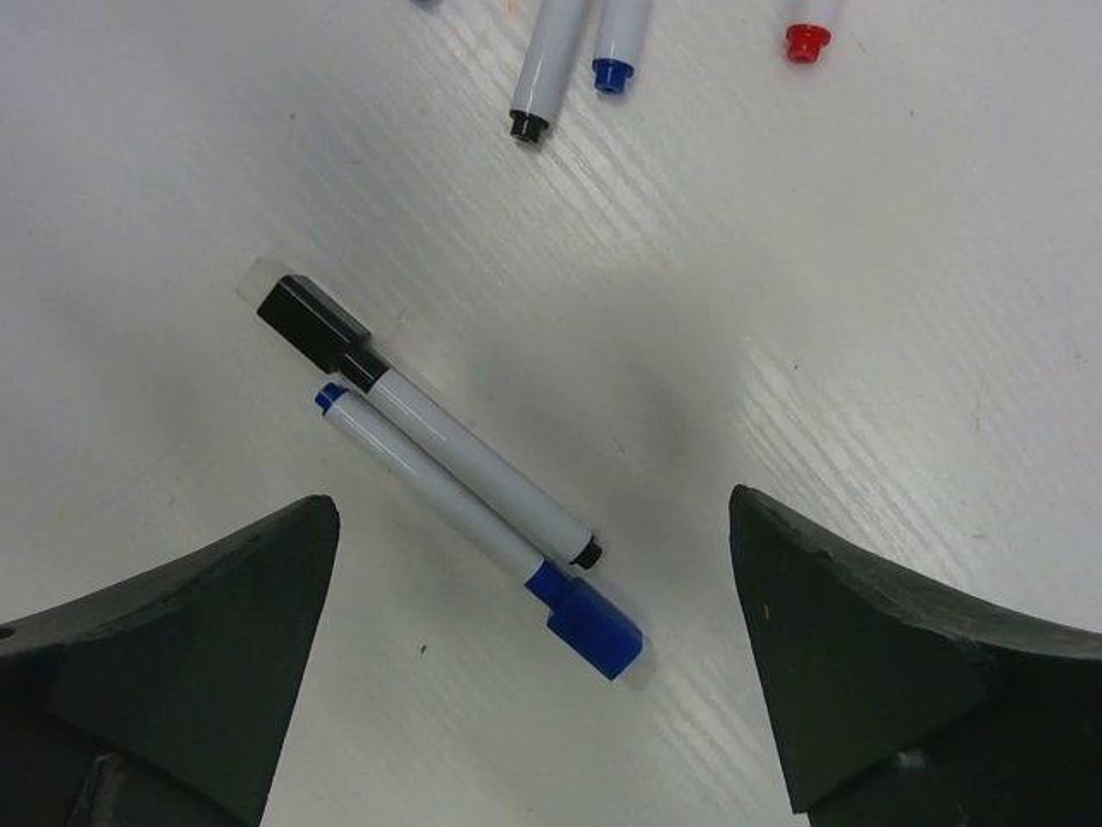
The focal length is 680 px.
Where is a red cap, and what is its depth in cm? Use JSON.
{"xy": [810, 38], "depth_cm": 14.7}
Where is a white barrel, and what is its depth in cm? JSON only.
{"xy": [350, 414], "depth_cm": 17.3}
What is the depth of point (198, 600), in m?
0.09
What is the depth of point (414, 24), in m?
0.16
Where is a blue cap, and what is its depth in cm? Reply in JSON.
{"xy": [588, 621], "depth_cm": 17.2}
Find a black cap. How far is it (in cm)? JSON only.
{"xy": [300, 310], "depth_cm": 16.3}
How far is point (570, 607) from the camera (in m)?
0.17
